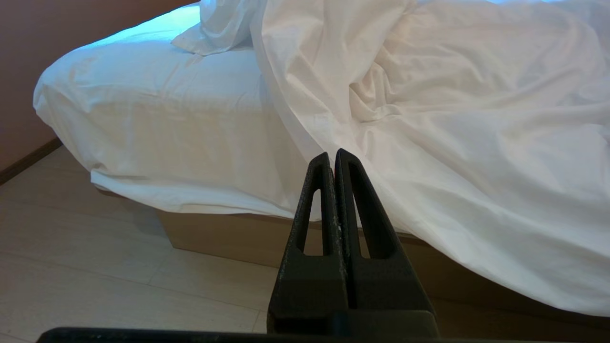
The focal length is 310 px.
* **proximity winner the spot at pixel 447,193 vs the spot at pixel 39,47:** the spot at pixel 447,193
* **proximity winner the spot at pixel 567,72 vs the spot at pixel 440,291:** the spot at pixel 567,72
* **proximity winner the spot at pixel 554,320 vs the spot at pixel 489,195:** the spot at pixel 489,195
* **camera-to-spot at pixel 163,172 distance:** 66.8 cm
